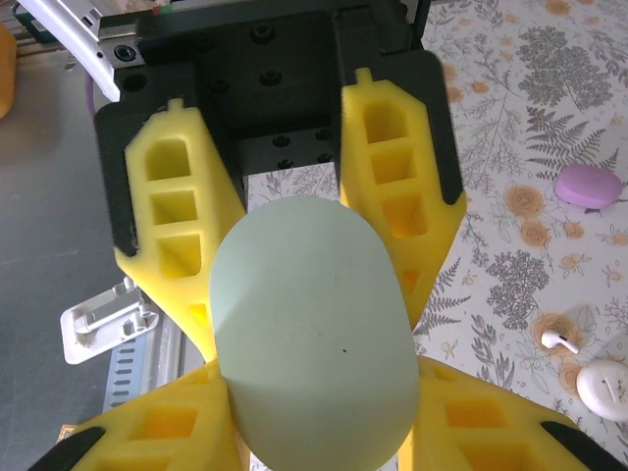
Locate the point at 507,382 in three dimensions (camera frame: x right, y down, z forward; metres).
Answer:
(0.178, 0.137, 0.355)

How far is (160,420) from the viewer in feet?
0.215

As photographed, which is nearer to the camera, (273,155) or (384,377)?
(384,377)

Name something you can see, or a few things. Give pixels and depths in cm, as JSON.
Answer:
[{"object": "white case", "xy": [605, 388], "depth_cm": 32.3}]

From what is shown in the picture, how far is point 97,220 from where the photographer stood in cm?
50.7

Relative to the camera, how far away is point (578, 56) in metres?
0.502

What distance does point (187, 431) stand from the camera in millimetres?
65

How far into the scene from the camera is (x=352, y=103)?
0.310 ft

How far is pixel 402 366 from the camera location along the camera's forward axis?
0.248 ft

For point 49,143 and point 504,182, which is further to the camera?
point 49,143

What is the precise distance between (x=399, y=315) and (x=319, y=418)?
0.083 ft

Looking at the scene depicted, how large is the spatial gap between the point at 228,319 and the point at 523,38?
619 mm

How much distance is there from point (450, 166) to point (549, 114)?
475 mm

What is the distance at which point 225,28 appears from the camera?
0.099 metres

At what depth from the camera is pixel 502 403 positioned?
0.222ft

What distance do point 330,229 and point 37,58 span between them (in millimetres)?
837

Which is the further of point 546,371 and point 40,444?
point 40,444

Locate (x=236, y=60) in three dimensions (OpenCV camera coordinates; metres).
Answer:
(-0.023, -0.050, 0.108)
